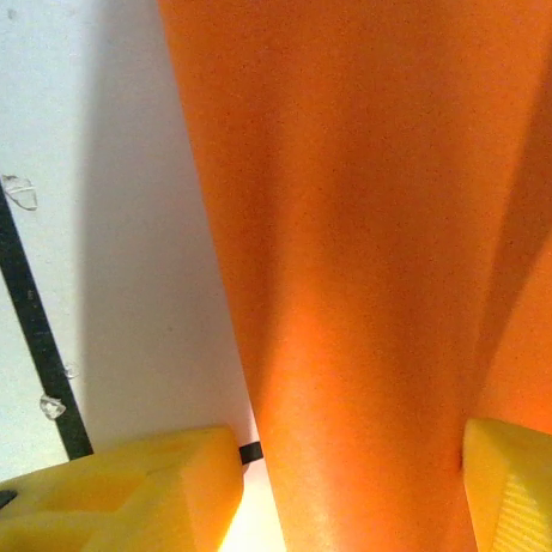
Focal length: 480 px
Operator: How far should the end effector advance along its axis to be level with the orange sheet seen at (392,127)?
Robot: 22mm or so.
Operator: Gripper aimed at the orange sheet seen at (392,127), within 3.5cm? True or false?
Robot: false
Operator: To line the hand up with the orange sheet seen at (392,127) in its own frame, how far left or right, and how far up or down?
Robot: Move 9mm right and 56mm up.
